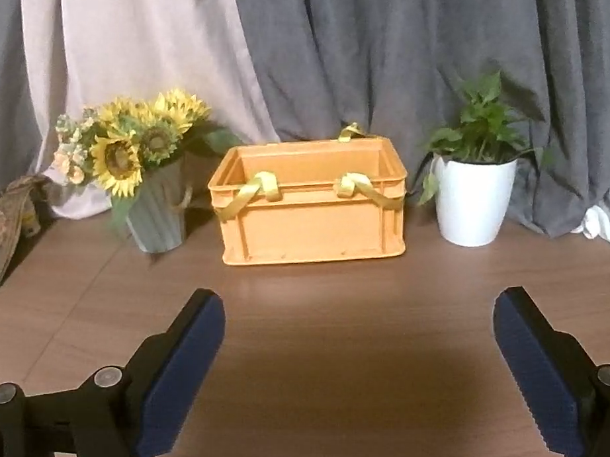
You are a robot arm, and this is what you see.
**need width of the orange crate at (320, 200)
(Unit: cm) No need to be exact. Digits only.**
28

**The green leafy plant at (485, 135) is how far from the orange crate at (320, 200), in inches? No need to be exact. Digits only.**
11

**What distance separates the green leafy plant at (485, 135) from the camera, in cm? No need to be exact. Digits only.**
60

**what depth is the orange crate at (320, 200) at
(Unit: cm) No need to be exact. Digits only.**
58

